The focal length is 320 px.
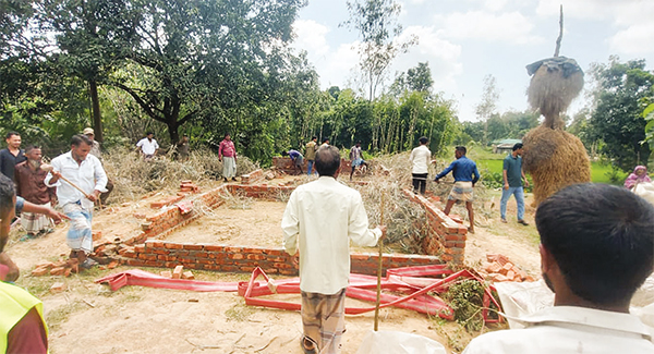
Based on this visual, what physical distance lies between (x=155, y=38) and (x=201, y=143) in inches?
178

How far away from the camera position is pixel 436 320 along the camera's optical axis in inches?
121

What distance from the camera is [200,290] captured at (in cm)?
354

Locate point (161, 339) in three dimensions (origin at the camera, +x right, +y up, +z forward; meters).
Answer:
(-1.39, -1.37, 2.69)

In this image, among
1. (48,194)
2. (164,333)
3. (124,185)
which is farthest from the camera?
(124,185)

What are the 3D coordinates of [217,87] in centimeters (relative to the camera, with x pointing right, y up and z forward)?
(-377, 308, 1098)

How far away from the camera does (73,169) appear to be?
12.9ft

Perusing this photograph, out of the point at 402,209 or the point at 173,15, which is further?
the point at 173,15

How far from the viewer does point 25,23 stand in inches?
364

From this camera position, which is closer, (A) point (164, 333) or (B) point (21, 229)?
(A) point (164, 333)

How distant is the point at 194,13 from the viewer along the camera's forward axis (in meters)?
10.1

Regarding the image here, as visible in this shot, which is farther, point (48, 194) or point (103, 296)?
point (48, 194)

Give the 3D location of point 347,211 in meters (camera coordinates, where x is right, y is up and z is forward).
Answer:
(0.14, -0.24, 2.22)

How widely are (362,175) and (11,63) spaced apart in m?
11.6

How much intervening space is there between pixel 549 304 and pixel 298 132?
1617cm

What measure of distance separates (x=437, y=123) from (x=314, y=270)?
15.3 metres

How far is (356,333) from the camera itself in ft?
9.36

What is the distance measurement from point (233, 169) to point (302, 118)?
6.39m

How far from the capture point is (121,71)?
1280 centimetres

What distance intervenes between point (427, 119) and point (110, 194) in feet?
44.9

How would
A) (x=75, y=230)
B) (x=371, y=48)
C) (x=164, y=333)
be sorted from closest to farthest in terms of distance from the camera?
(x=164, y=333) → (x=75, y=230) → (x=371, y=48)

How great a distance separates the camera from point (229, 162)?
9.93 meters

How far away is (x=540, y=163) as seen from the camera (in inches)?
204
